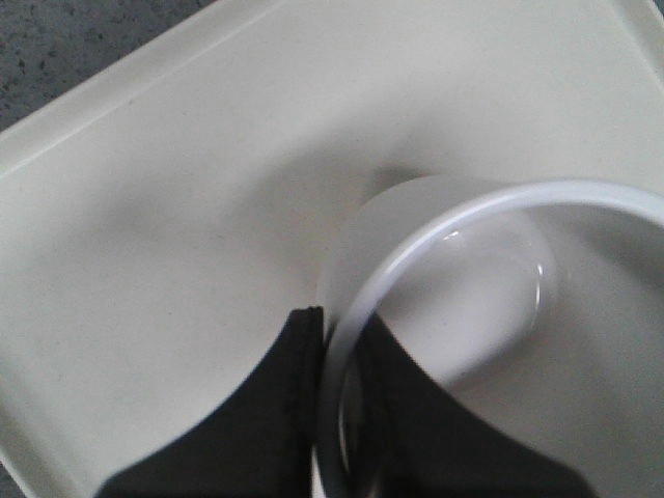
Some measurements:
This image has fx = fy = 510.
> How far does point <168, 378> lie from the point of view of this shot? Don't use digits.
eight inches
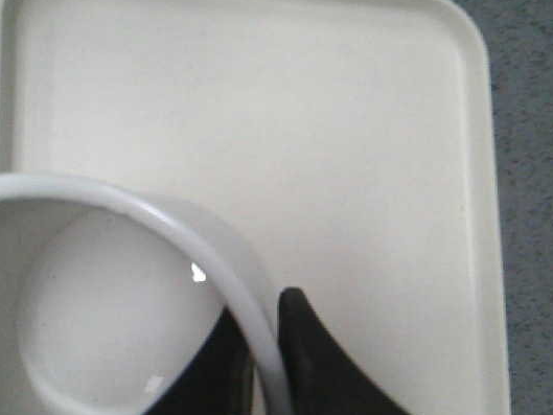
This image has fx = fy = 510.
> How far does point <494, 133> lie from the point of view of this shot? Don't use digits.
eleven inches
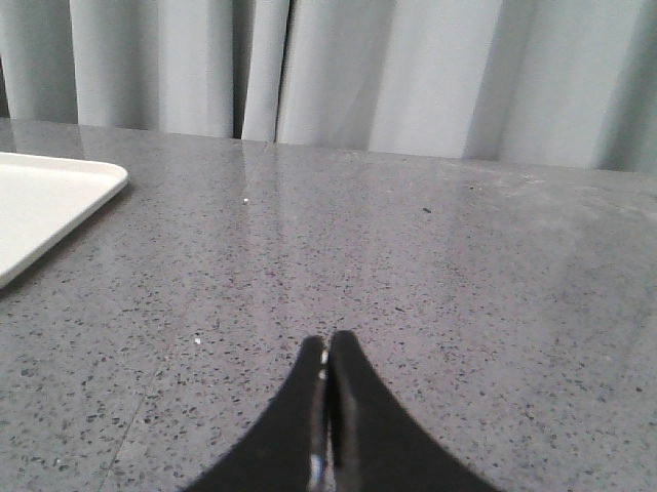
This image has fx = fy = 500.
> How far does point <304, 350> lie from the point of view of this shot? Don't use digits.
four inches
